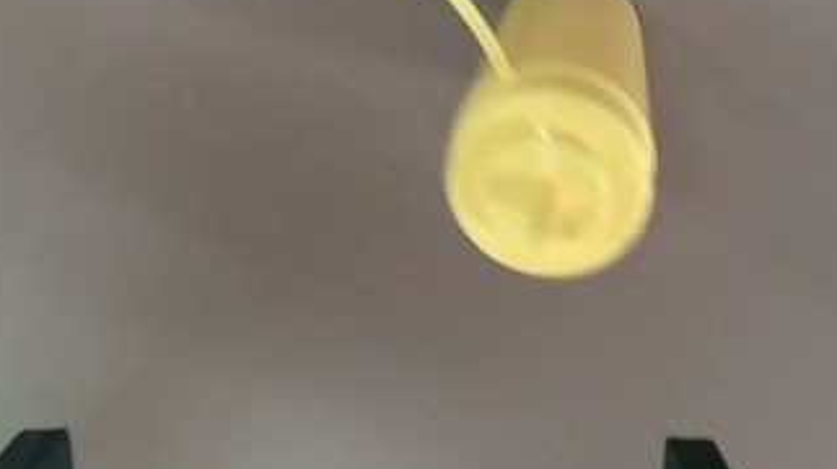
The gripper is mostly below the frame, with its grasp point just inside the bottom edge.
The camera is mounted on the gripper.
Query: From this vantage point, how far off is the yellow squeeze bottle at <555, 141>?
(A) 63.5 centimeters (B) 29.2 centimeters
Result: B
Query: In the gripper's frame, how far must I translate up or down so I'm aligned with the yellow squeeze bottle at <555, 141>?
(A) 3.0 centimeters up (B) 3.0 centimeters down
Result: A
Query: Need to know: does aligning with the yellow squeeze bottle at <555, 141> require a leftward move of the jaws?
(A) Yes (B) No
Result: B
